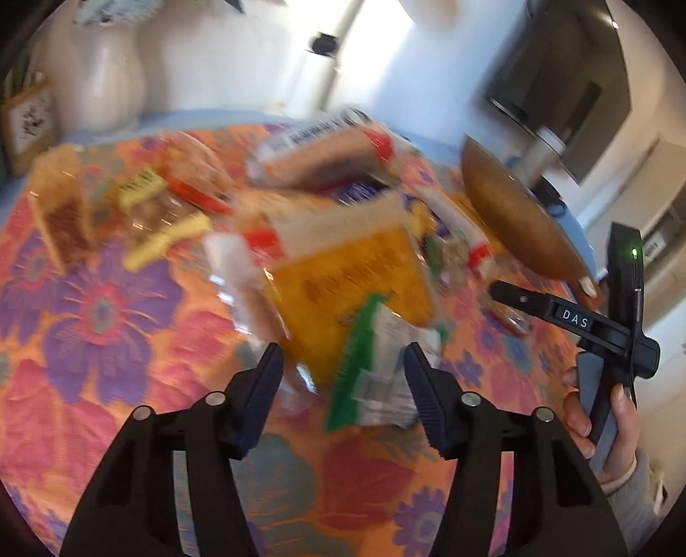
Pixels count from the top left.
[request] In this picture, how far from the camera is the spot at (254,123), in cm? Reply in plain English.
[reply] The z-distance from the camera to the spot at (254,123) is 25.7 centimeters.
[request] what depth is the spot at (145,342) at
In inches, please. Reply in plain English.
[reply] The spot at (145,342) appears at a camera distance of 4.6 inches.
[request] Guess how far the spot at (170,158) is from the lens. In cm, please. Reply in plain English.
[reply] The spot at (170,158) has a depth from the camera of 15.0 centimeters.
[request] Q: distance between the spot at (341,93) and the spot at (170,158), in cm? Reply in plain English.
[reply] The spot at (170,158) lies at a distance from the spot at (341,93) of about 34.5 centimeters.
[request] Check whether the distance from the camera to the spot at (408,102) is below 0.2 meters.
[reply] No.
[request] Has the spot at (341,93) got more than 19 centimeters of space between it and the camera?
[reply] Yes.
